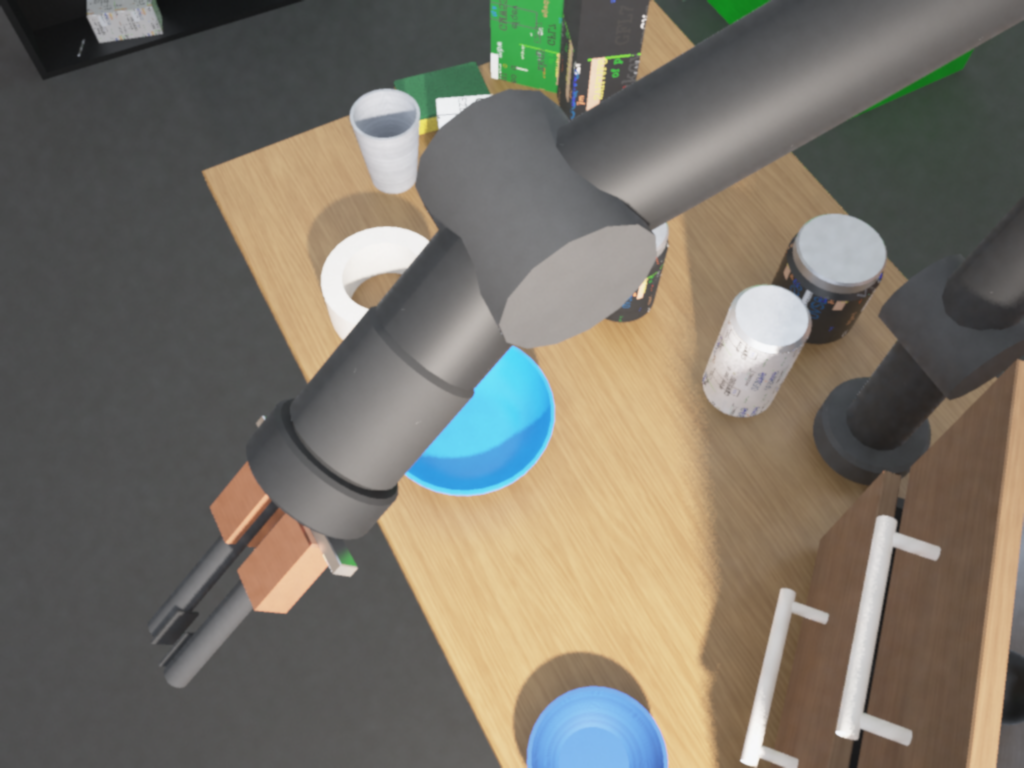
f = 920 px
I want to know how far the cup at [392, 153] is from the camera. Report lengths in cm. Tell me briefly. About 89.1 cm from the camera.
The can at [755, 349] — depth? Report lengths in cm. Tell me briefly. Around 73.2 cm.
Tell me by how much the surface at [536, 80] is farther from the camera than the jar at [833, 272]. Report lengths in cm. Answer in a sentence. I'd say 22.5 cm.
